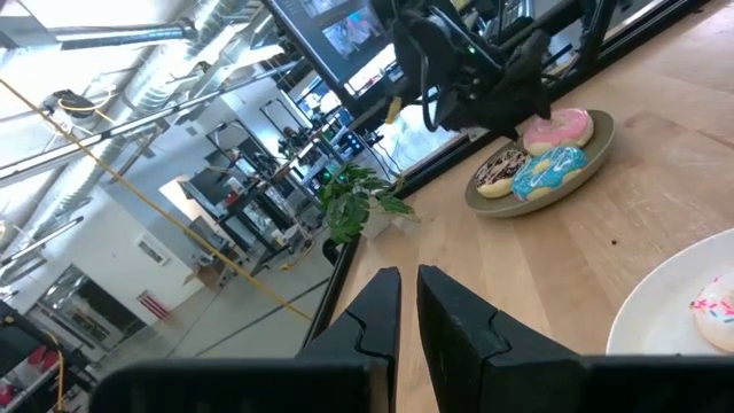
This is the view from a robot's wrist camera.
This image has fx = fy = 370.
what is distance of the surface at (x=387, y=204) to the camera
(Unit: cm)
I'd say 61.5 cm.
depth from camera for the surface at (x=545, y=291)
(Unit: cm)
Approximately 30.9 cm.
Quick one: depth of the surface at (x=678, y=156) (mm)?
The depth is 323 mm.
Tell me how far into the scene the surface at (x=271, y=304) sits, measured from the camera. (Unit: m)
The surface at (x=271, y=304) sits about 3.040 m away.
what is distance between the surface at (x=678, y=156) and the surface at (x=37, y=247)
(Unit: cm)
524.2 cm
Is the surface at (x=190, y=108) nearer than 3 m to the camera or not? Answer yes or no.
No.
